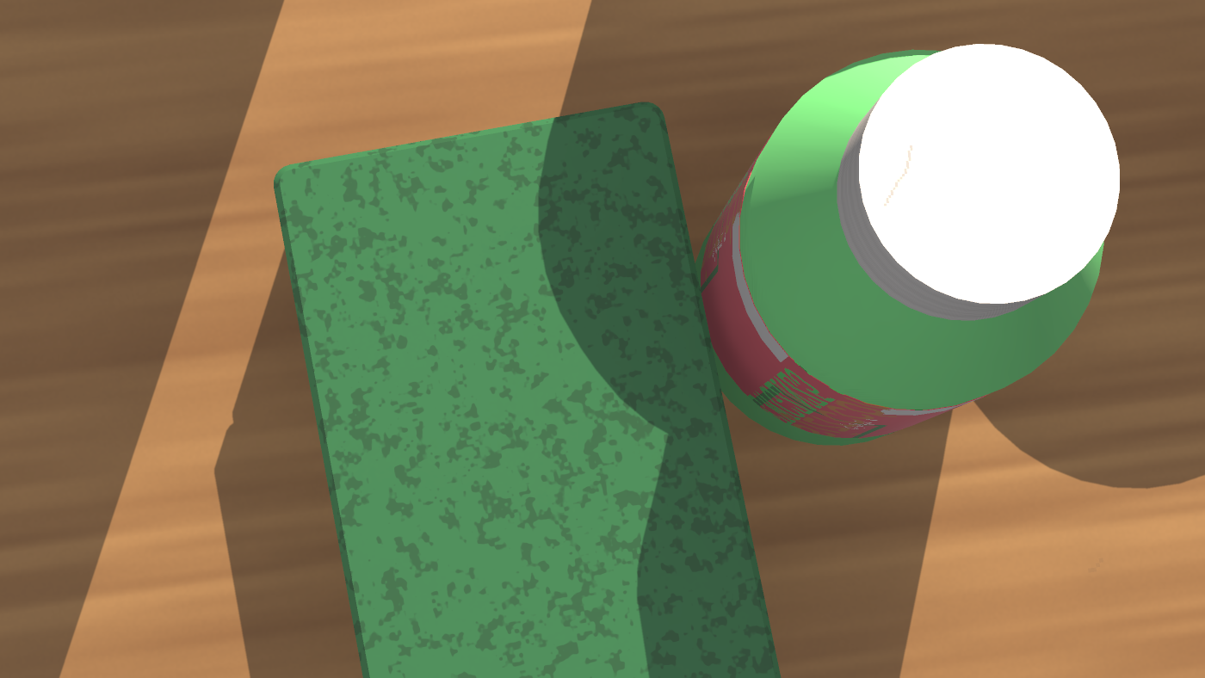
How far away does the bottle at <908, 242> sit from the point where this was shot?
219 mm
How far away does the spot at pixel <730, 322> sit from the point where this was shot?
278 mm
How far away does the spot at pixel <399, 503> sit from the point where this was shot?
276 mm
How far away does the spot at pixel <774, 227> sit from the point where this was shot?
244 mm
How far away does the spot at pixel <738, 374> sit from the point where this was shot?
293 mm
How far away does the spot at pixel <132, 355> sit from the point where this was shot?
308 mm
